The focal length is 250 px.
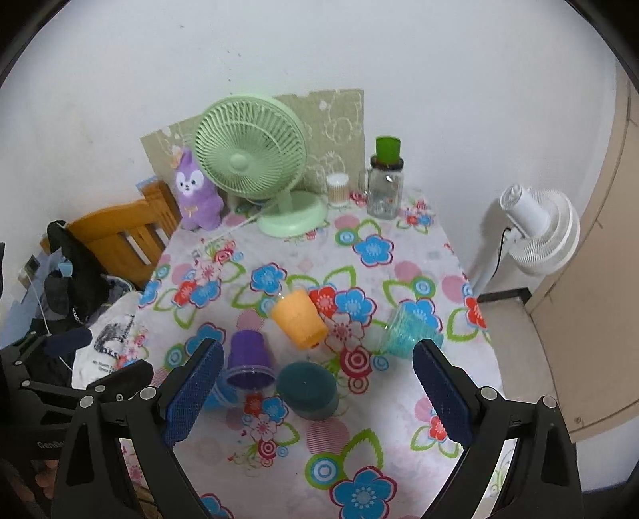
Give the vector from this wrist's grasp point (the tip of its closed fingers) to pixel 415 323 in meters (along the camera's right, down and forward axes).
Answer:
(0.132, 0.032, 0.182)

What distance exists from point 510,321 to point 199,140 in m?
1.565

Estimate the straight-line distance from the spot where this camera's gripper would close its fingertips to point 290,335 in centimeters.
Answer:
23.2

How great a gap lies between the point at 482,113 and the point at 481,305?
1.054 m

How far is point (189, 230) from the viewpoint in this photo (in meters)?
0.623

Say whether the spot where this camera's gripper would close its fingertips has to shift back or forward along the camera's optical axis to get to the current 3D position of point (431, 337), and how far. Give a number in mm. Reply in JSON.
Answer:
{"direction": "forward", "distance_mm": 174}

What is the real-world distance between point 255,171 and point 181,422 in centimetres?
39.0

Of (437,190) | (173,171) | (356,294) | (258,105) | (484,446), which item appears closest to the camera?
(484,446)

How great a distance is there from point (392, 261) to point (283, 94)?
0.449 metres

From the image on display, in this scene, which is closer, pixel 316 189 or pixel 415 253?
pixel 415 253

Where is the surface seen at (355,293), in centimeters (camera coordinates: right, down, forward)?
(6.7, 3.6, 43.2)

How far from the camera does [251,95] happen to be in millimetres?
293

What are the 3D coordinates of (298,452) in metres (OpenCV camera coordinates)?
(-0.027, 0.244, 0.269)

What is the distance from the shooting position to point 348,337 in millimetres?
378

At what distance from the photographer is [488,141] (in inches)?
19.83

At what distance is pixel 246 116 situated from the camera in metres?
0.310

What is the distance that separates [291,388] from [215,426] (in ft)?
0.604

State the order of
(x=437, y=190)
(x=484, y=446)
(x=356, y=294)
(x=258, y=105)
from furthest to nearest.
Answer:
(x=437, y=190) → (x=356, y=294) → (x=258, y=105) → (x=484, y=446)

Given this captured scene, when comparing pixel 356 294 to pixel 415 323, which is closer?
pixel 415 323

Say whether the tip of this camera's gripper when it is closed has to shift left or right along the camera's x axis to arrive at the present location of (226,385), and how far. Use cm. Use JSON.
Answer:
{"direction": "left", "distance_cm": 12.7}

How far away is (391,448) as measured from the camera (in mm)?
258

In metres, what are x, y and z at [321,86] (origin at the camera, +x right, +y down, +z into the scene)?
(0.009, -0.423, 0.439)

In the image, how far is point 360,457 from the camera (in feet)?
0.839

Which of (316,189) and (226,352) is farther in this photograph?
(316,189)

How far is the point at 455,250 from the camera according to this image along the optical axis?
834mm

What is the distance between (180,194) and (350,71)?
514 millimetres

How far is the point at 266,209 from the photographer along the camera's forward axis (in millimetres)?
559
